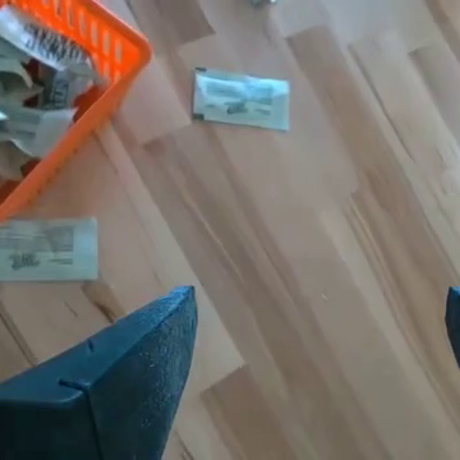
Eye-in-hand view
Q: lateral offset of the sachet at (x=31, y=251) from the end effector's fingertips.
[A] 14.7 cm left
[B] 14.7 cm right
A

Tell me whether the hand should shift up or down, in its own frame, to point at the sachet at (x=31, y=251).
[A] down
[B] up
A

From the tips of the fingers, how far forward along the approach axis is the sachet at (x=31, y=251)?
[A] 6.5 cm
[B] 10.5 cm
B

